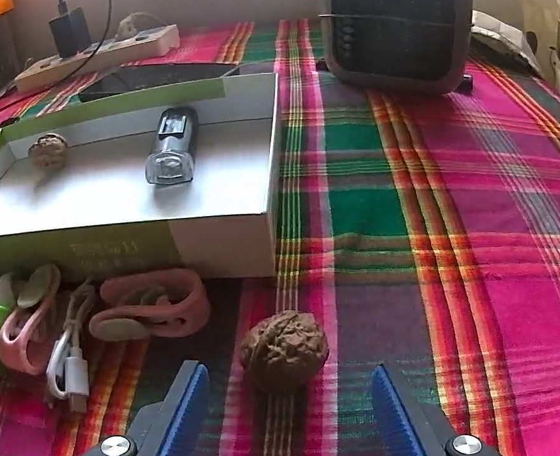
Q: Of the spot at (523, 404) and the spot at (57, 285), which sits deeper in the scene?
A: The spot at (57, 285)
Q: need distance the spot at (57, 285) to the spot at (350, 204)
I need it in centimetres. No need to be exact.
A: 15 cm
Q: what is distance of the spot at (537, 308) to the camera
I need it in centimetres. No need to be exact.
A: 14 cm
Q: What is the depth value of the spot at (167, 105), in centimetres? No need to be exact.
A: 26 cm
Q: which one is more distant the spot at (350, 204) or the spot at (45, 439)
A: The spot at (350, 204)
Q: Given 6 cm, is the spot at (285, 426) nearer the camera than that? (Y/N)
A: N
